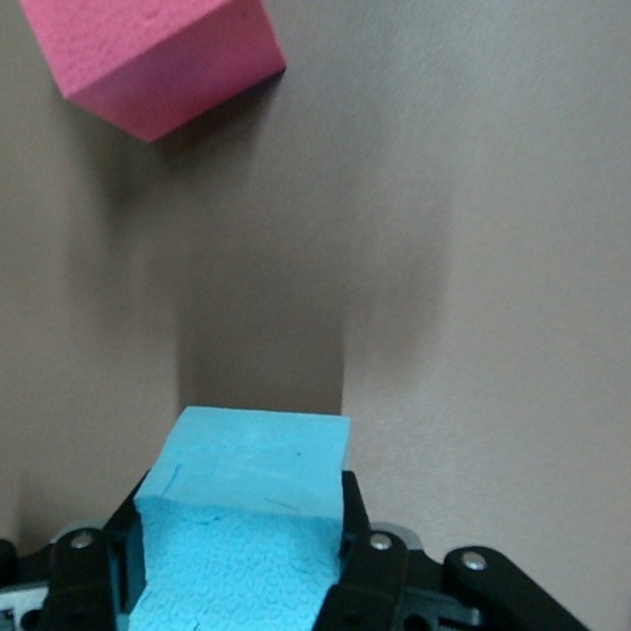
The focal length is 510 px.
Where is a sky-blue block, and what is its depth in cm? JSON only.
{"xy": [238, 500], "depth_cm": 13.1}
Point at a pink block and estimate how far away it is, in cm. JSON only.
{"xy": [147, 65], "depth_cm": 14.1}
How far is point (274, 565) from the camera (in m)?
0.128
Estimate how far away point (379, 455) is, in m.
0.202
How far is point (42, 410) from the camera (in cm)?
21.7
